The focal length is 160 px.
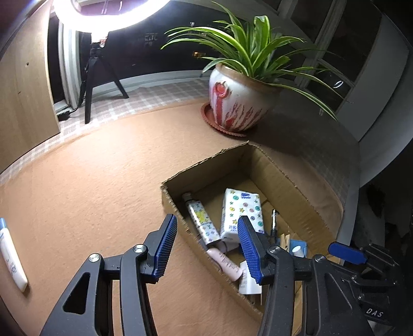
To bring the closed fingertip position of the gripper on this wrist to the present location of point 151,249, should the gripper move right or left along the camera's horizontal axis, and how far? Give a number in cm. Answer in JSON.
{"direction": "left", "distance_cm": 3.0}

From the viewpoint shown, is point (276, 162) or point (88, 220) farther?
point (276, 162)

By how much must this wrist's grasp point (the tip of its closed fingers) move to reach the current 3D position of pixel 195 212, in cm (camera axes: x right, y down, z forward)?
(-1.5, 1.4, 7.7)

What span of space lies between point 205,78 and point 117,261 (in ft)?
2.194

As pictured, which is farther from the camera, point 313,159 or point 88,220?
point 313,159

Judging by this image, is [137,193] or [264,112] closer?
[137,193]

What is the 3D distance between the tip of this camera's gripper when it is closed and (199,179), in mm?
102

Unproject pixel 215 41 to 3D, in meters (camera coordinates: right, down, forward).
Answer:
(0.016, -0.264, 0.230)

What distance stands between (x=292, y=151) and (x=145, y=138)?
1.226 ft

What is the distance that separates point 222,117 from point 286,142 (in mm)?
214

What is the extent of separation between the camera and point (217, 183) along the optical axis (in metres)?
0.265

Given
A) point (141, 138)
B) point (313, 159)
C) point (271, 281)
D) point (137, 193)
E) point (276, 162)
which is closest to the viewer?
point (271, 281)

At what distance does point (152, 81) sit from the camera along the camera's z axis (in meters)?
0.452

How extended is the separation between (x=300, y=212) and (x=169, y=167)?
0.236 m

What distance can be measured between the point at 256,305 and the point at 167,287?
0.125 metres

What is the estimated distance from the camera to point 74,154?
0.230 metres

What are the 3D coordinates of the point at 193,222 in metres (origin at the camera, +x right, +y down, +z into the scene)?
(-0.020, 0.065, 0.215)

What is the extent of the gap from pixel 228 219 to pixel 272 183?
110mm

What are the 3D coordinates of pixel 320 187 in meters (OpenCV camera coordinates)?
(0.297, 0.031, 0.344)

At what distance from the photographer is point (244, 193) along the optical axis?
8.96 inches

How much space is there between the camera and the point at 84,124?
0.935 ft

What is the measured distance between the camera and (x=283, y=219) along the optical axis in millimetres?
253

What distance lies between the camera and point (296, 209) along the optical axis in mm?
230

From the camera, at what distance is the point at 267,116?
478mm

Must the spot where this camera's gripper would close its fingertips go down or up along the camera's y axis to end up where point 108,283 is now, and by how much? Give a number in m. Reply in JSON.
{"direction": "down", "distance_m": 0.022}

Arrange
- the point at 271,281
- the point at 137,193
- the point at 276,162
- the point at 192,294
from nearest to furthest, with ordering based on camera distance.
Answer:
the point at 271,281
the point at 192,294
the point at 137,193
the point at 276,162

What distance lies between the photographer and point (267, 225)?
242 millimetres
